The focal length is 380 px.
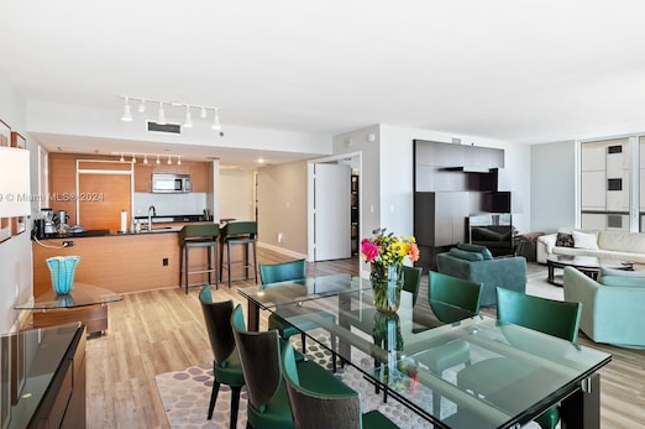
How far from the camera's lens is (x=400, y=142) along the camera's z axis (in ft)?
21.3

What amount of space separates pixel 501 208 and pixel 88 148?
770 centimetres

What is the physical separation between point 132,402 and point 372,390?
169cm

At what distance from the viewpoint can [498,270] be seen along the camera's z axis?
4533mm

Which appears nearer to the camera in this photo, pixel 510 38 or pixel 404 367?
pixel 404 367

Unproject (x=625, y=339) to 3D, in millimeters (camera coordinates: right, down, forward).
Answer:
(2742, 1125, 3354)

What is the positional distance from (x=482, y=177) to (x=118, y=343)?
7.00 meters

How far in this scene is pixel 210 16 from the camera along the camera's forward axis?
8.17ft

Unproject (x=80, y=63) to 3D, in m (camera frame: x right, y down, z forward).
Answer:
(-2.13, -1.34, 3.43)

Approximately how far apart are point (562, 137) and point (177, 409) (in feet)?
27.1

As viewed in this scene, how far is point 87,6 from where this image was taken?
2.38 metres

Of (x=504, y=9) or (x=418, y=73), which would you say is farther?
(x=418, y=73)

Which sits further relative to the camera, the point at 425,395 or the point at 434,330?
the point at 434,330

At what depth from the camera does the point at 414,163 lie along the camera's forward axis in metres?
6.67

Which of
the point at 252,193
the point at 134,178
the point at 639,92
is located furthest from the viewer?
the point at 252,193

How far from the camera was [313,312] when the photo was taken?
8.64ft

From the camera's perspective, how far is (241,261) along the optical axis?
6501 mm

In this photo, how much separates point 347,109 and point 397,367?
404cm

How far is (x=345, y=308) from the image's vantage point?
2701mm

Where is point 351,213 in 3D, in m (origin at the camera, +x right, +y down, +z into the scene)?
(0.70, -0.04, 8.85)

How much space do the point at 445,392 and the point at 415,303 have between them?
124cm

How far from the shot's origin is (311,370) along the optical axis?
217cm

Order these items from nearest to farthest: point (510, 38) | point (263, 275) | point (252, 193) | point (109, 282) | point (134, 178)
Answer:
point (510, 38)
point (263, 275)
point (109, 282)
point (134, 178)
point (252, 193)
